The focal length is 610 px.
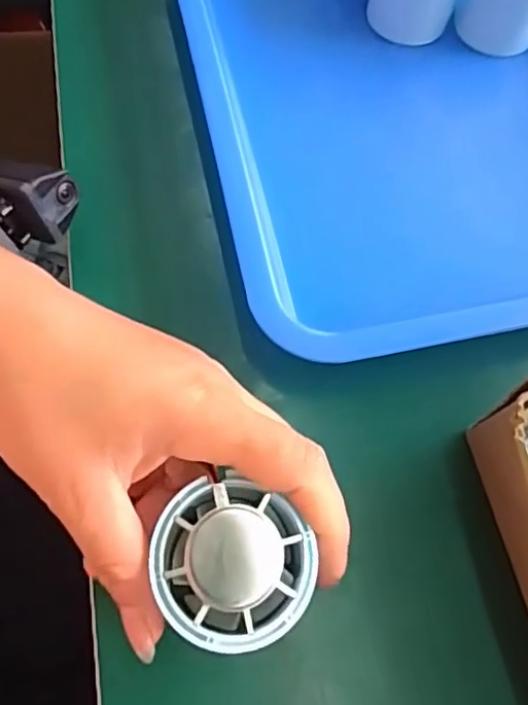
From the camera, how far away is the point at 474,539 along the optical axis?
0.279 meters

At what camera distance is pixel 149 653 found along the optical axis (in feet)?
0.713

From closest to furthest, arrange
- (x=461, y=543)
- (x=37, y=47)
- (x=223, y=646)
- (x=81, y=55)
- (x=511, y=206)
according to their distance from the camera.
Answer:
(x=223, y=646), (x=461, y=543), (x=81, y=55), (x=511, y=206), (x=37, y=47)

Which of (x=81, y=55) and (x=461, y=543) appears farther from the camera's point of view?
(x=81, y=55)

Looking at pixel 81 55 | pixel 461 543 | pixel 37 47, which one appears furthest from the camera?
pixel 37 47

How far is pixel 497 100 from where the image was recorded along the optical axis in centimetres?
38.3

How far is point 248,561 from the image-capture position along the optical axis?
0.208 meters

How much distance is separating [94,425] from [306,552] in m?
0.083

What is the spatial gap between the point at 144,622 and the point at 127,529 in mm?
33

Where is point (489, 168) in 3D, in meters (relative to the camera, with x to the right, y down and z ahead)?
(0.158, -0.131, 0.416)

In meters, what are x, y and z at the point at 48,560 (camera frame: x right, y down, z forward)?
(-0.134, 0.127, 0.396)

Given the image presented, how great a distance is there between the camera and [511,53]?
36.3cm

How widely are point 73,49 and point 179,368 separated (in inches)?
9.81

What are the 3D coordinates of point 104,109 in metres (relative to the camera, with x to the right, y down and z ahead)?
(-0.092, -0.141, 0.340)

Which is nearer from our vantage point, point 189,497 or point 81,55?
point 189,497

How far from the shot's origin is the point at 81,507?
0.206m

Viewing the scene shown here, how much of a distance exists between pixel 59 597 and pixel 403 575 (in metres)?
0.232

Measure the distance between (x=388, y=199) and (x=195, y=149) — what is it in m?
0.183

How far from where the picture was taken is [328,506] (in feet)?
0.701

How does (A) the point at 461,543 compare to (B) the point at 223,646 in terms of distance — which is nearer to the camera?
(B) the point at 223,646

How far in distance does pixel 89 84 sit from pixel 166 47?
0.170 ft

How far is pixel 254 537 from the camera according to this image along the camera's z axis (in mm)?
210

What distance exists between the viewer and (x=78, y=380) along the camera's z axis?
201 millimetres
